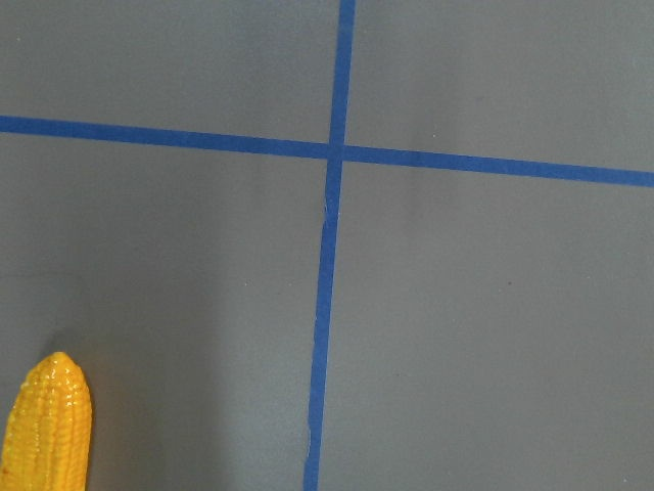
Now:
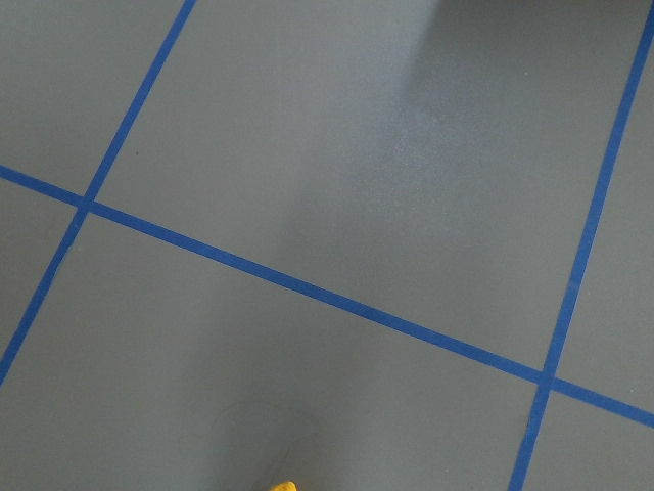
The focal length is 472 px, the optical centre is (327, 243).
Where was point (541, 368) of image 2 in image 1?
[327, 140]
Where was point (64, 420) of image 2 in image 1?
out of view
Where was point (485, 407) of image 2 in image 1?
[273, 203]
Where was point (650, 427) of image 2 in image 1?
[460, 170]
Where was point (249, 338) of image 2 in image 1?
out of view
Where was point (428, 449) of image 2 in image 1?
[220, 268]
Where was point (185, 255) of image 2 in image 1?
out of view
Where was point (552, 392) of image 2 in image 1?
[344, 163]
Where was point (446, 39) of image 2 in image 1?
out of view
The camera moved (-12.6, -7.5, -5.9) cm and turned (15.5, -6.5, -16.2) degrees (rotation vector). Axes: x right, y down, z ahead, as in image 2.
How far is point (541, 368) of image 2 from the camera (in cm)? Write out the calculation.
In image 1: (327, 140)
Lens distortion: small
With the camera's turn undone = (327, 140) rotated by (-15.5, 6.5, 16.2) degrees = (390, 279)
Shift in x = 390 - 541 = -151 px
Pixels from centre = 390 - 327 = 63 px
Depth = (focal length * move right - pixels from centre * move ahead) / shift = (472 * (-12.6) - 63 * (-5.9)) / (-151) = (-5947.2 - (-371.7)) / (-151) = -5575.5 / (-151) = 36.9 cm
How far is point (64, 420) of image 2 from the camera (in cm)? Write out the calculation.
In image 1: out of view, so can't triangulate
Depth by eye ~ 36.5 cm
